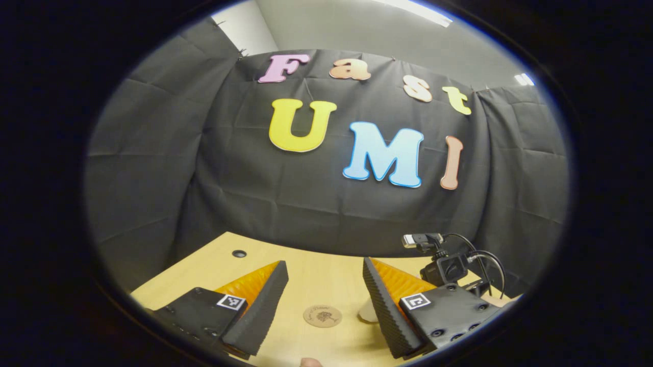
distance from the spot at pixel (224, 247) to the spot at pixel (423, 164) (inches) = 42
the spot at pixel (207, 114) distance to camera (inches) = 31
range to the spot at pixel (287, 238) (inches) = 32
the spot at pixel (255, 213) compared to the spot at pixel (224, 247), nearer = spot at pixel (224, 247)
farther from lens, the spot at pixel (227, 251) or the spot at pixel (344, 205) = spot at pixel (344, 205)
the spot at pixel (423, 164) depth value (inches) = 31
